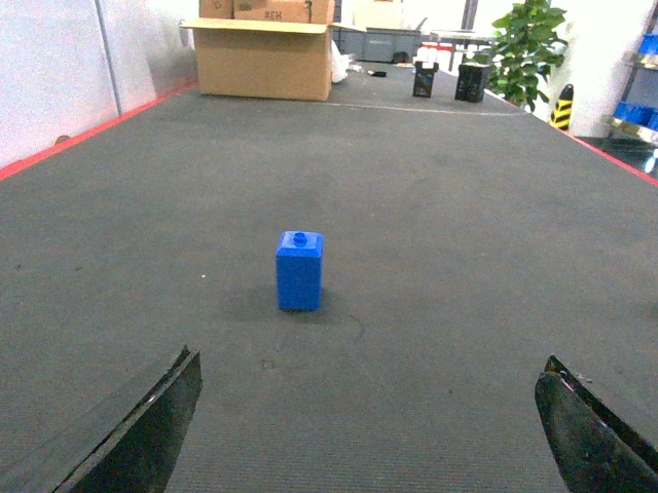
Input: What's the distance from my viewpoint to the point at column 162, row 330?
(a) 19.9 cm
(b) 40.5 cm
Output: b
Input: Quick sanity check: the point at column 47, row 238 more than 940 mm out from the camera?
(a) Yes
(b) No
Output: b
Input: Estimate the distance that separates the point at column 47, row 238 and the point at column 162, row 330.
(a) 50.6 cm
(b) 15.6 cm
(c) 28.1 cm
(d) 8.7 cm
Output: c
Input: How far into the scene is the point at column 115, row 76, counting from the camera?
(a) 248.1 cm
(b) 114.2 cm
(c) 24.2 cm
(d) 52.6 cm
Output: b
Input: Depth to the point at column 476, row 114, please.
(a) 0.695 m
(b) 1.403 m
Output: b
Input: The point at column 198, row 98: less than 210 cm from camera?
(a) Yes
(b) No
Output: a
